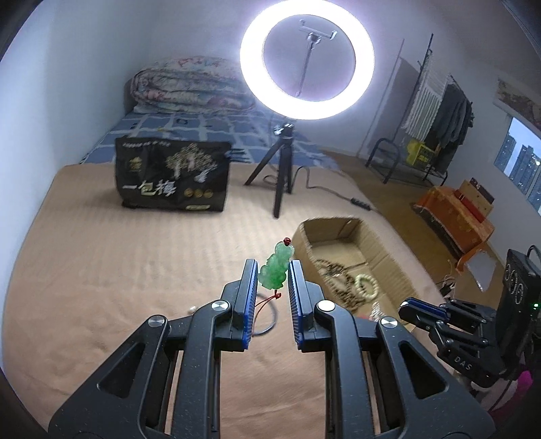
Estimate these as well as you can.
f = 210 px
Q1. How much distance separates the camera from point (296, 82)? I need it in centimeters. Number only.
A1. 34.3

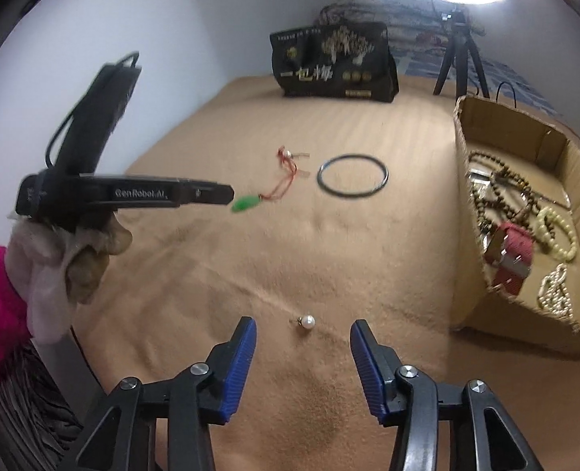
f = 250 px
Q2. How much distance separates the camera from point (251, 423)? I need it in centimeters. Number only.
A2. 12.0

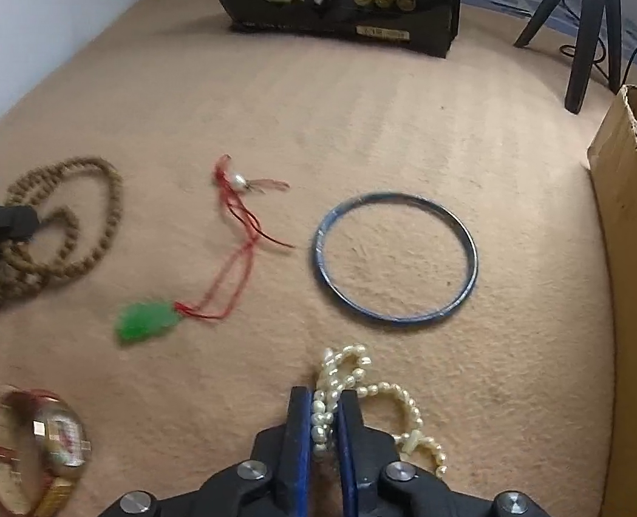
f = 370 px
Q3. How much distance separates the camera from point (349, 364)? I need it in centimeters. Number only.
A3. 13.1

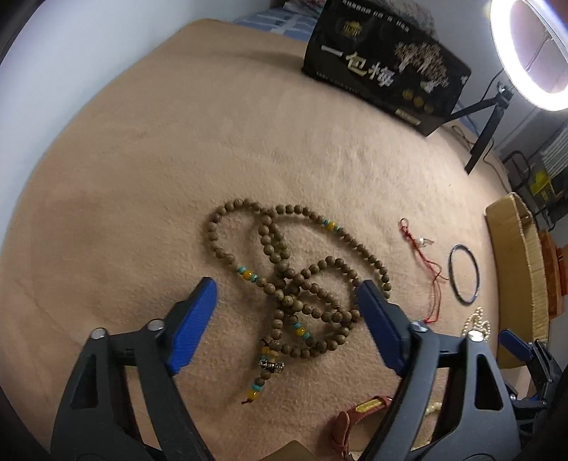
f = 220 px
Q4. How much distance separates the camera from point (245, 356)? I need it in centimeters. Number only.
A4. 10.9

